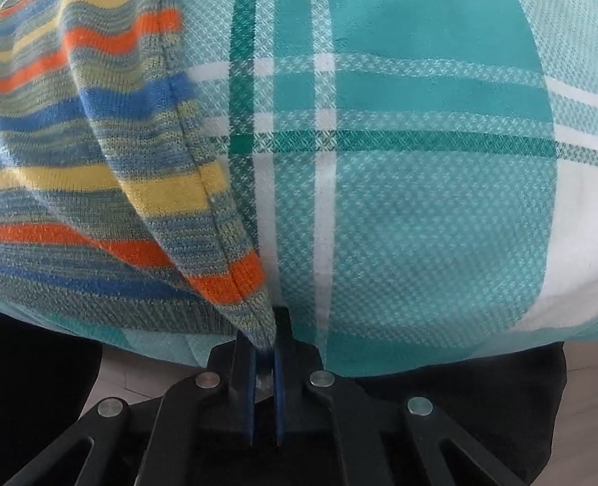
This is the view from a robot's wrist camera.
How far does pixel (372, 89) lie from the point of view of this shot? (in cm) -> 7.9 cm
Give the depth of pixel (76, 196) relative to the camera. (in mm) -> 87 mm
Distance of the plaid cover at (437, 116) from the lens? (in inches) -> 3.1 in
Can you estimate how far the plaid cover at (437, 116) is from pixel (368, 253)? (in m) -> 0.045 m
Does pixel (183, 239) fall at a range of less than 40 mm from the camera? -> No
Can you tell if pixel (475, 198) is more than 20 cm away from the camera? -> No
